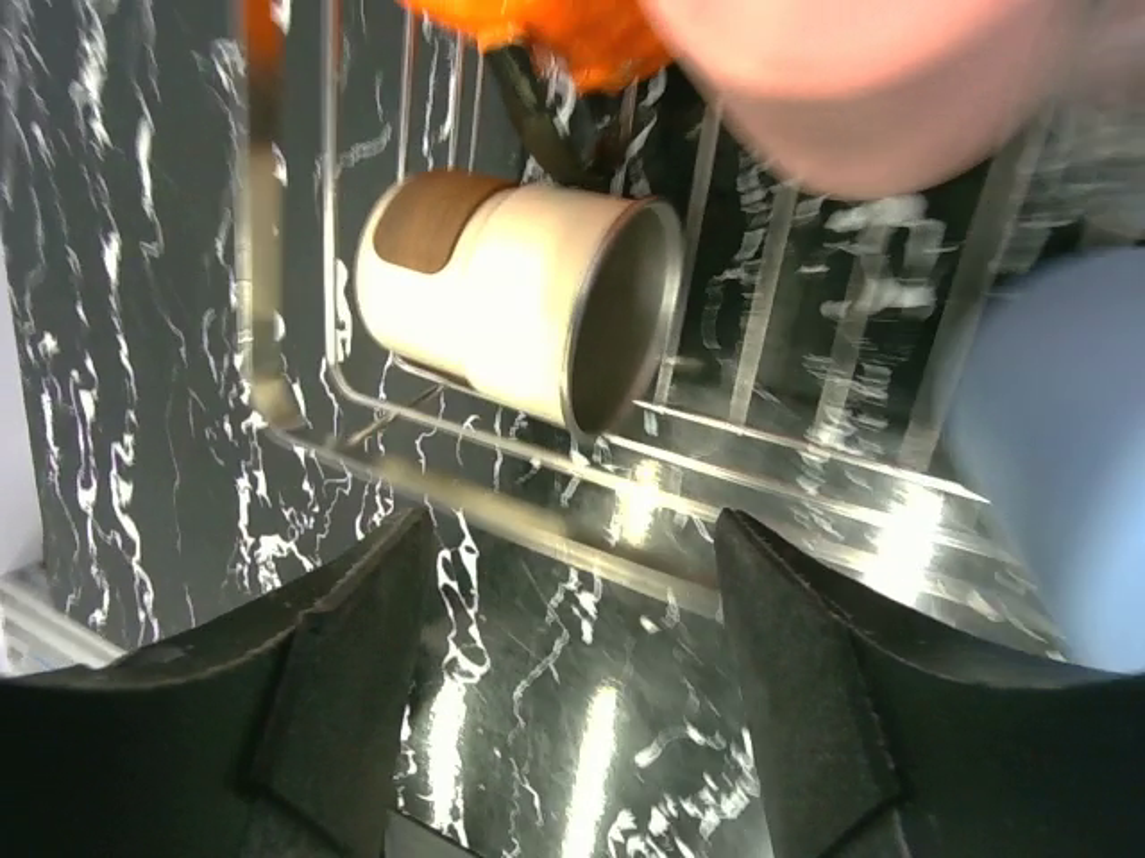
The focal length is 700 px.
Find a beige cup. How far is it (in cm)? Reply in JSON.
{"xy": [514, 301], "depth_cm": 19.4}
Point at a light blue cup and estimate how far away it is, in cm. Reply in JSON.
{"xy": [1060, 469], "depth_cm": 11.2}
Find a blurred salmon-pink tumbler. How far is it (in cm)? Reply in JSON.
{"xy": [868, 90], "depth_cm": 10.2}
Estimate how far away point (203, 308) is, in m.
0.392
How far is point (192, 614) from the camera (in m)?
0.475
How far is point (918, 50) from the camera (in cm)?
9.4
